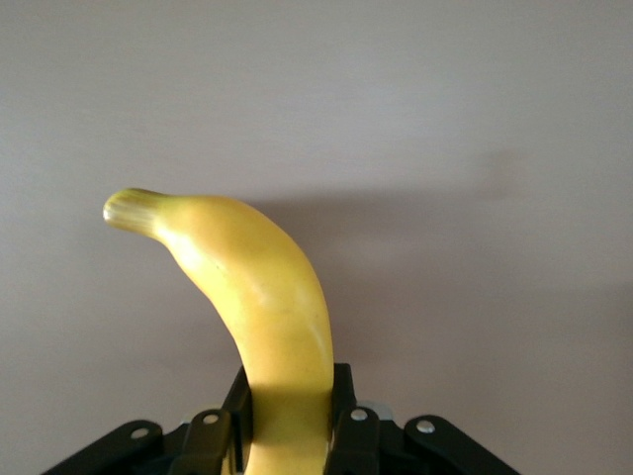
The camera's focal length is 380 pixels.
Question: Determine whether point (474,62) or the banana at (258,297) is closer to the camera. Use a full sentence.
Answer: Comparing how far point (474,62) and the banana at (258,297) are from the camera, the nearer is the banana at (258,297).

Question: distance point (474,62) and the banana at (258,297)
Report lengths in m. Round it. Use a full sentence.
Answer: The distance from point (474,62) to the banana at (258,297) is 0.18 m.

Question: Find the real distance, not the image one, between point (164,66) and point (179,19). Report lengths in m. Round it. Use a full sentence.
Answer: The real-world distance between point (164,66) and point (179,19) is approximately 0.03 m.

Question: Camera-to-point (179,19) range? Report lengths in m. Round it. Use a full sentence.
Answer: From the look of it, point (179,19) is 0.21 m from the camera.

